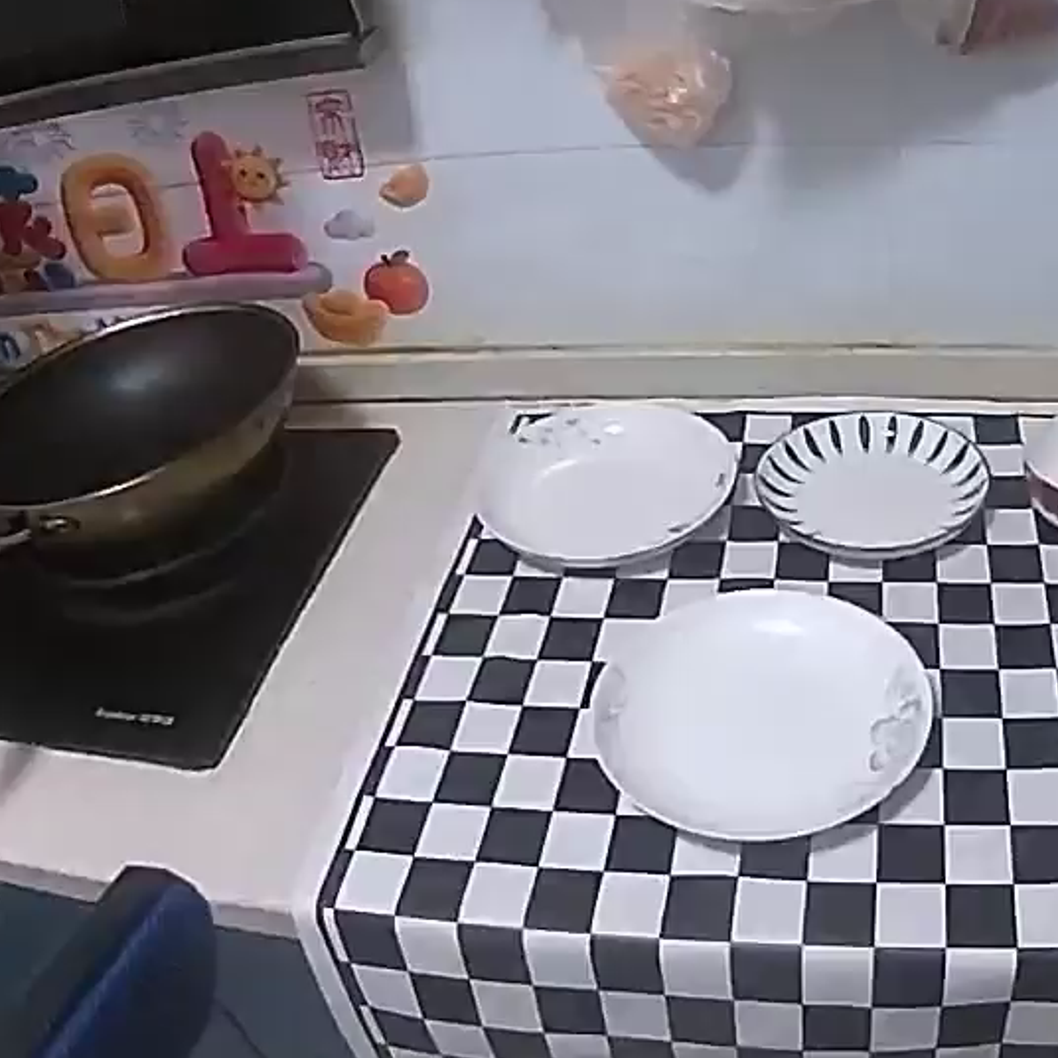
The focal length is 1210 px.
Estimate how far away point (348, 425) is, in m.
1.089
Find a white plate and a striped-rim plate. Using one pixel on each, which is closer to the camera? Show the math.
White plate: at (764, 715), depth ≈ 76.0 cm
Striped-rim plate: at (873, 484), depth ≈ 95.1 cm
Comparison: 76.0 < 95.1
Closer: white plate
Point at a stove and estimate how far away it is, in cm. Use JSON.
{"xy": [44, 612], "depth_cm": 89.5}
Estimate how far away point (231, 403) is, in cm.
94.3
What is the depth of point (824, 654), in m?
0.795
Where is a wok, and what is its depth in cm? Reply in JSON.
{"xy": [123, 425], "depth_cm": 96.6}
